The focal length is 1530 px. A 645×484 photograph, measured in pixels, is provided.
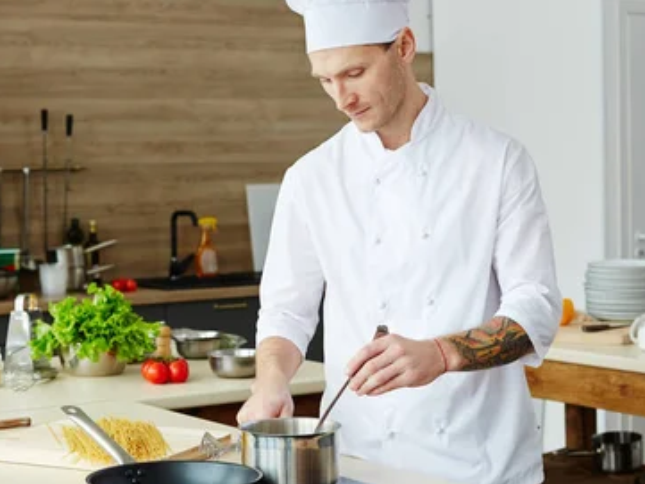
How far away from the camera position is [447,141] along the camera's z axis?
3.20m

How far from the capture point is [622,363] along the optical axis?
4.78 metres

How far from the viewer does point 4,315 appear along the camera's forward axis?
21.3 ft

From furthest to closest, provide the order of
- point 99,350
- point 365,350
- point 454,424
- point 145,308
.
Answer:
point 145,308, point 99,350, point 454,424, point 365,350

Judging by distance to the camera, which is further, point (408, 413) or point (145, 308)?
point (145, 308)

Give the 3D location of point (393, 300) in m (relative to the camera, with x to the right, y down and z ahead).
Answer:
(0.15, 0.12, 3.21)

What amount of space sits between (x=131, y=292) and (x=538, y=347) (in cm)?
400

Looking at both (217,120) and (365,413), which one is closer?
(365,413)

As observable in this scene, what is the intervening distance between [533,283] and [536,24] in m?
4.94

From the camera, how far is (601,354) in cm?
490

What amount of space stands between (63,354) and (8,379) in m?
0.27

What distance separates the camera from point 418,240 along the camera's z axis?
318 cm

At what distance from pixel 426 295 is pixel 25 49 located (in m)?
4.39

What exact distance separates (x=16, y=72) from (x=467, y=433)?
14.7 feet

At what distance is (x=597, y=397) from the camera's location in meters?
4.90

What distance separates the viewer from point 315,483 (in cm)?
254

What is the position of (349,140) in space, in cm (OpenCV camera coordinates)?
(6, -22, 332)

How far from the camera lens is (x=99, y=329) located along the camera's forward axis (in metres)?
4.12

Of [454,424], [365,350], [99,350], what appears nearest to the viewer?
[365,350]

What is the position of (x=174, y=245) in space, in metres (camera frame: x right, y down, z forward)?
(-0.73, 0.02, 7.53)

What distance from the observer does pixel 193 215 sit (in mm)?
7592

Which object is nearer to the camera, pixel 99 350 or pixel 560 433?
pixel 99 350

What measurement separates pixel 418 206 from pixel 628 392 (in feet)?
6.05
